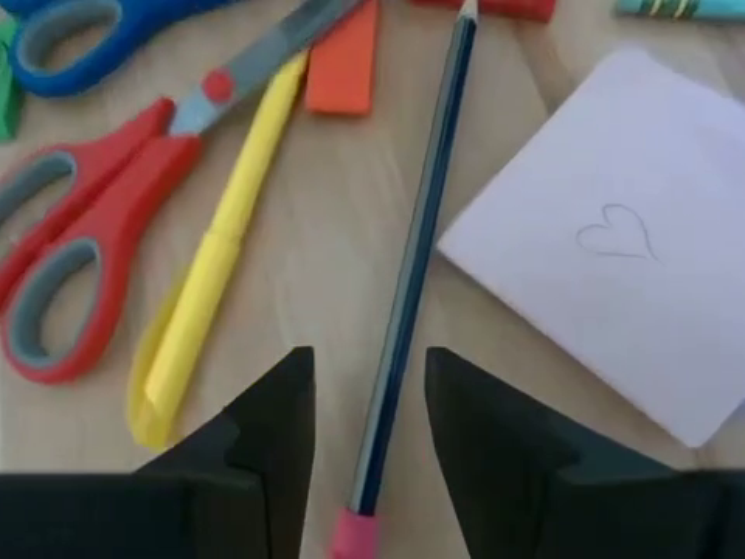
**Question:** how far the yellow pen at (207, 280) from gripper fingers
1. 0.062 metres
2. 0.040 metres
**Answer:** 1

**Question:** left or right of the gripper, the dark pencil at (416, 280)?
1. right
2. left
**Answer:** 1

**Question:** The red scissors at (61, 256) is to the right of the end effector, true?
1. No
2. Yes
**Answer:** 1

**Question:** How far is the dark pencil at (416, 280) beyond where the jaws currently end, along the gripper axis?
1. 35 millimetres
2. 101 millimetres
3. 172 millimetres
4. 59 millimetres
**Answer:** 1

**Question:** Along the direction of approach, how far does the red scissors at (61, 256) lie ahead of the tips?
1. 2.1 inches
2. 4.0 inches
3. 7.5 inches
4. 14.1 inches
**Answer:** 1

